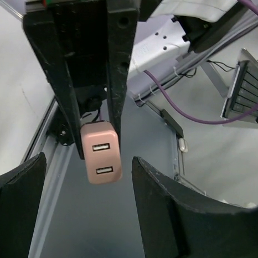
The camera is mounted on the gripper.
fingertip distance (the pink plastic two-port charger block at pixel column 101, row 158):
1.1 centimeters
